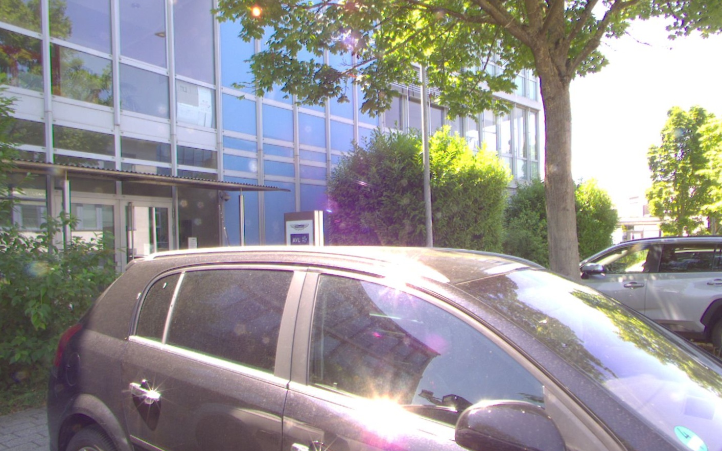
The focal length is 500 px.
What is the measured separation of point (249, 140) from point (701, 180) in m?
24.6

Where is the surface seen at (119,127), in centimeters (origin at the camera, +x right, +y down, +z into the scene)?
(-461, -180, 972)

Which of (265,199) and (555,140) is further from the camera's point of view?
(265,199)

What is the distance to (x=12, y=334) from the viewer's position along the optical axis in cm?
501

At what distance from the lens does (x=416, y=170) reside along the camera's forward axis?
10.7 metres

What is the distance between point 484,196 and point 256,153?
561cm

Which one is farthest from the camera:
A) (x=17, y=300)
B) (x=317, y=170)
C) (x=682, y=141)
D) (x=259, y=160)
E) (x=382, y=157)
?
(x=682, y=141)

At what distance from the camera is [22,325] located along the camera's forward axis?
17.3 ft

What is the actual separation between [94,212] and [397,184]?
852cm

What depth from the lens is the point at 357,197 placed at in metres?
11.4

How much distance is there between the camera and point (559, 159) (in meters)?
5.18

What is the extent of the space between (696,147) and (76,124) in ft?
88.2

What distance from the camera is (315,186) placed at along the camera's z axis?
45.9 ft

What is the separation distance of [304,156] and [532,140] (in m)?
13.2

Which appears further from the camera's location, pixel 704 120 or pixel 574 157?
pixel 704 120

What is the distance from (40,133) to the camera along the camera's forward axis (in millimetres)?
9534

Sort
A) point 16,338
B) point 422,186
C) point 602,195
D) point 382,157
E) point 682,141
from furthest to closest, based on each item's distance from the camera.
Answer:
1. point 682,141
2. point 602,195
3. point 382,157
4. point 422,186
5. point 16,338

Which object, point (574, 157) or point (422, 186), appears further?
point (422, 186)

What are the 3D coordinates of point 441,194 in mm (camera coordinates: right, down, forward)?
(1704, -631, 10679)

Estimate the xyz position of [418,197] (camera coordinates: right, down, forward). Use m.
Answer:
(1.26, -0.57, 10.89)

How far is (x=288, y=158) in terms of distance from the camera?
13.3 meters

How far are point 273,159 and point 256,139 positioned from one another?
664 mm

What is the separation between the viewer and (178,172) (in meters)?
10.6
